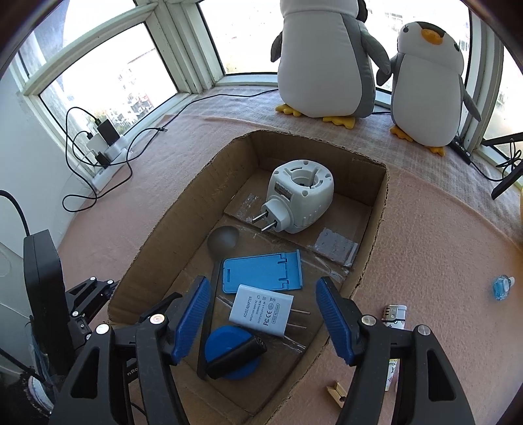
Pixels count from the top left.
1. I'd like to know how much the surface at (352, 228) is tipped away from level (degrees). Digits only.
3
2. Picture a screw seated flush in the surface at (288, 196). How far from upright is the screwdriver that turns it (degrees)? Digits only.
61
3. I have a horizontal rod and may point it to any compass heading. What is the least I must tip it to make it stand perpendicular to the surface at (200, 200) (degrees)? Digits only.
8
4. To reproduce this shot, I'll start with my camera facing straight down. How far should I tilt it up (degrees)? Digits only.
36
